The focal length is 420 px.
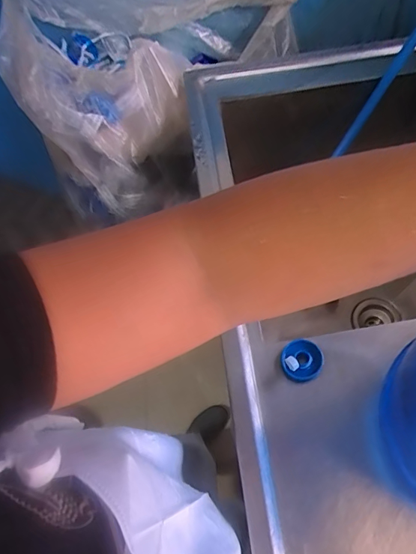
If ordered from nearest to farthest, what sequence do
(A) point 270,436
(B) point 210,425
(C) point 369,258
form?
(C) point 369,258
(A) point 270,436
(B) point 210,425

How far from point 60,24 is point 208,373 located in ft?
4.563

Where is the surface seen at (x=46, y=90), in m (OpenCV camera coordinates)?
(-0.289, -0.336, 0.935)

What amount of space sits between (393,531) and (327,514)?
0.080 metres

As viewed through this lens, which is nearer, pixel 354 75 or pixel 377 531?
pixel 377 531

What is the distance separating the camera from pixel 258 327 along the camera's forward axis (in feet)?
1.913

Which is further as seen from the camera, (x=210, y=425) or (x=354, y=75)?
(x=210, y=425)

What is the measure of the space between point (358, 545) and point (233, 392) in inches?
9.53

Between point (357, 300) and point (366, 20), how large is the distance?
62.3 cm

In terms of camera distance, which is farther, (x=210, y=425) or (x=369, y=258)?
(x=210, y=425)

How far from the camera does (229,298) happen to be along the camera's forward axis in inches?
9.18

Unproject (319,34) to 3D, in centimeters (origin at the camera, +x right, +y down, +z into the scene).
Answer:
(27.2, -52.8, 102.9)

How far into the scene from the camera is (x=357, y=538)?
0.425m

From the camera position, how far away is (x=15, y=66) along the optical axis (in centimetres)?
97.9

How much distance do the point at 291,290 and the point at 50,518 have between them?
174 millimetres

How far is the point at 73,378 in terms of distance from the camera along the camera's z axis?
229 millimetres

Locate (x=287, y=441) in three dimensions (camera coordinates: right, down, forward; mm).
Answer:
(113, 229, 529)

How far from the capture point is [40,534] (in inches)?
8.00

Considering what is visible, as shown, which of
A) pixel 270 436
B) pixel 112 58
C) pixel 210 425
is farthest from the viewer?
pixel 210 425

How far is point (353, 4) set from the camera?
3.266 ft

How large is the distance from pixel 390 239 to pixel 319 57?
0.841 metres

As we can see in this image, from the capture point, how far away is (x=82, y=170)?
1.007 metres

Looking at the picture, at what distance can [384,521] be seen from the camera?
1.411ft
